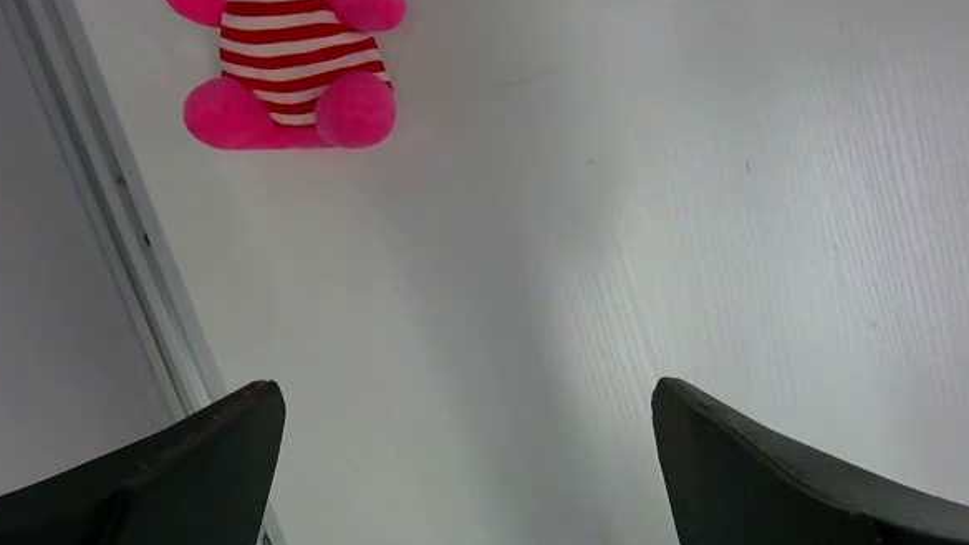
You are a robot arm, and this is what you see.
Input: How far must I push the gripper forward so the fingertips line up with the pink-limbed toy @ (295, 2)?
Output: ~0.225 meters
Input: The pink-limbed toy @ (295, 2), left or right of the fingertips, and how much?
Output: 0.081 meters left
